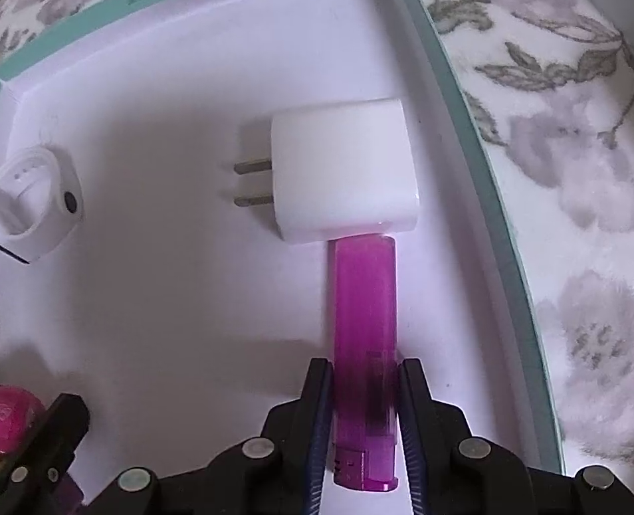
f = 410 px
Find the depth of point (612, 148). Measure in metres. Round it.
0.14
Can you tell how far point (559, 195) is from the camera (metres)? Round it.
0.14
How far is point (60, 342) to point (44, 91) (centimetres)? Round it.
15
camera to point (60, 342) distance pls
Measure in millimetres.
151
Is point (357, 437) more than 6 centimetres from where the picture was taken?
Yes
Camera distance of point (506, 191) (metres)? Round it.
0.14
